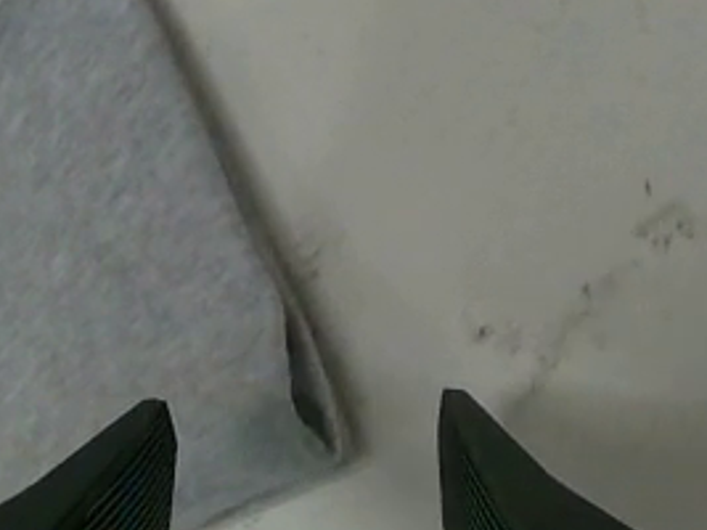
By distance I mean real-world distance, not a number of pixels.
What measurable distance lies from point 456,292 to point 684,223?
0.039 metres

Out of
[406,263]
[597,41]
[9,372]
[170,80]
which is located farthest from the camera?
[9,372]

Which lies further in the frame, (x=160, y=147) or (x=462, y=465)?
(x=160, y=147)

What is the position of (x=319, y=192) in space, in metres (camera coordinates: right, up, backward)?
(-0.006, 0.013, -0.181)

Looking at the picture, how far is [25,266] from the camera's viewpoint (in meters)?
0.239

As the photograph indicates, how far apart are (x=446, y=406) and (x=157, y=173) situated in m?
0.090

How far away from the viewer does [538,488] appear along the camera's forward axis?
106 mm

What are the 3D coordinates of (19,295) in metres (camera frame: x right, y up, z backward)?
(-0.078, -0.007, -0.243)

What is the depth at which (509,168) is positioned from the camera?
0.157 meters

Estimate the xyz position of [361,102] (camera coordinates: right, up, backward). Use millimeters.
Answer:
(1, 27, -172)

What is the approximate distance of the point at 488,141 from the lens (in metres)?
0.159

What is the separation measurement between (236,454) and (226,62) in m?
0.076

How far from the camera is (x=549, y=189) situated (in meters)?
0.154

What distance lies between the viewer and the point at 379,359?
180 mm

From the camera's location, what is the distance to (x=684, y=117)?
14.0 centimetres

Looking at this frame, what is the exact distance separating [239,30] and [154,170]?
3.5 cm

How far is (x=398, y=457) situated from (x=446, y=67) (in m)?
0.067

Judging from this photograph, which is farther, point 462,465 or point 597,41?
point 597,41

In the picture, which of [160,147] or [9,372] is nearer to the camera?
[160,147]

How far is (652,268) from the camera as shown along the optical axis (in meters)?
0.146

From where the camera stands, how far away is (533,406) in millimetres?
163

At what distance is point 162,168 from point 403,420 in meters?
0.068

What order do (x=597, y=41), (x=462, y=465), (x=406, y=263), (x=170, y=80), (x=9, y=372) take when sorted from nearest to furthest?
1. (x=462, y=465)
2. (x=597, y=41)
3. (x=406, y=263)
4. (x=170, y=80)
5. (x=9, y=372)
